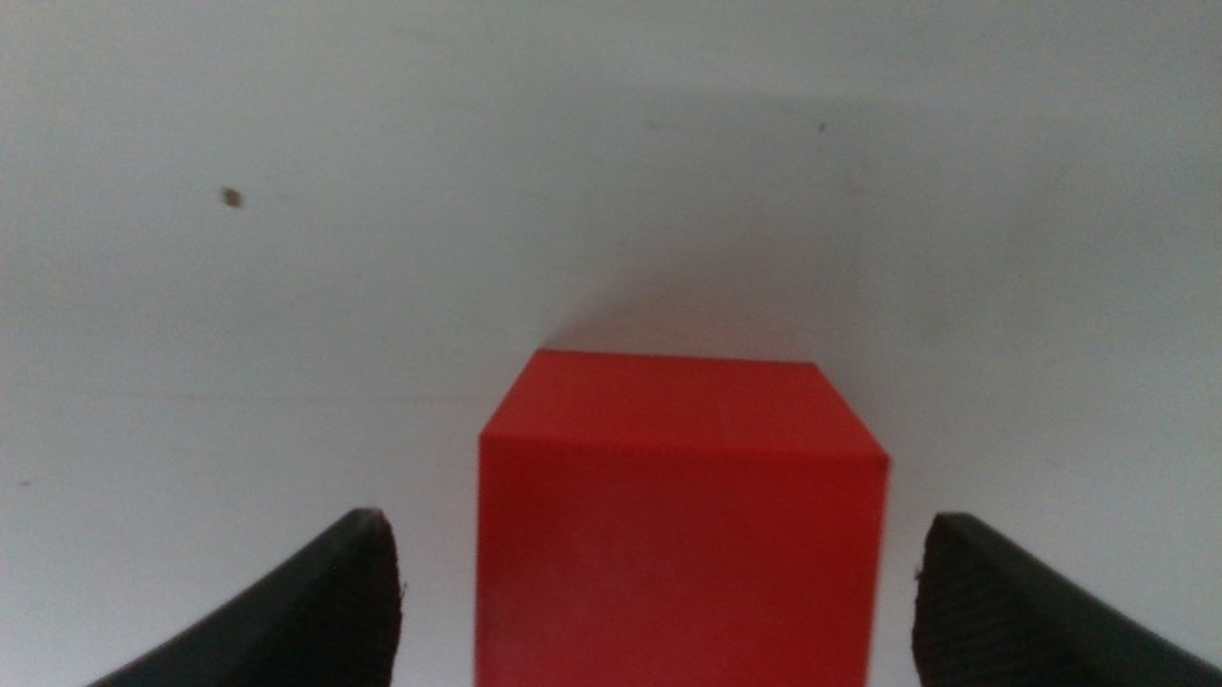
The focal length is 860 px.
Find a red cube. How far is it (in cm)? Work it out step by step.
Position in the image: (684, 470)
Opposite edges: (480, 518), (881, 525)
Span in the image = √((881 - 480)² + (525 - 518)²) = 401 px
Actual span ≈ 4.6 cm
Depth = focal length × actual span / span in the image = 860 × 4.6 / 401 = 9.9 cm
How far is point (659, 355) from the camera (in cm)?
14.7
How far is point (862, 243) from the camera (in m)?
0.143
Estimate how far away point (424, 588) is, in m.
0.156
